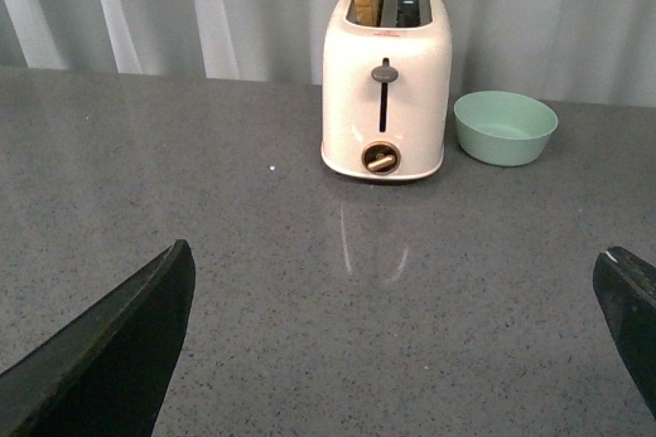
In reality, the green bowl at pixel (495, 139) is 110 mm wide.
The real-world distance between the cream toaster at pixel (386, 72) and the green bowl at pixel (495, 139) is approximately 173 mm.
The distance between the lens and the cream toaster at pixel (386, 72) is 449 mm.
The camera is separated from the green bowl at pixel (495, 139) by 552 mm.
